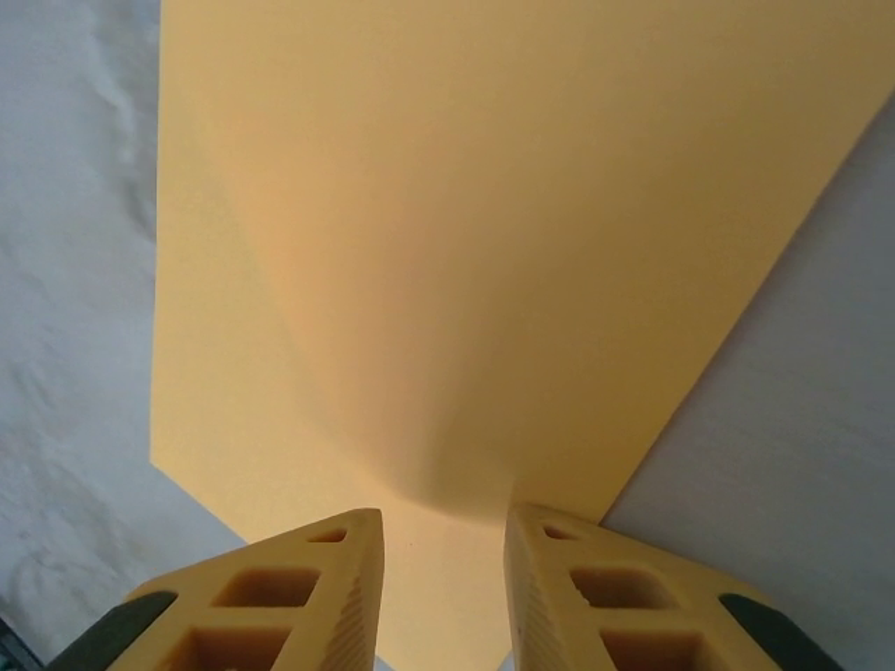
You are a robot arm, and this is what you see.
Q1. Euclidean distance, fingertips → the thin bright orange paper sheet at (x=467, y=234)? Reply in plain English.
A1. From the fingertips, the distance to the thin bright orange paper sheet at (x=467, y=234) comes to 5.0 centimetres.

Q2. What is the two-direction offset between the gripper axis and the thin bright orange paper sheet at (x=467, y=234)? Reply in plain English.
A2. Aligning the claw with the thin bright orange paper sheet at (x=467, y=234) in the gripper's own frame takes 0.3 centimetres right and 5.0 centimetres up.

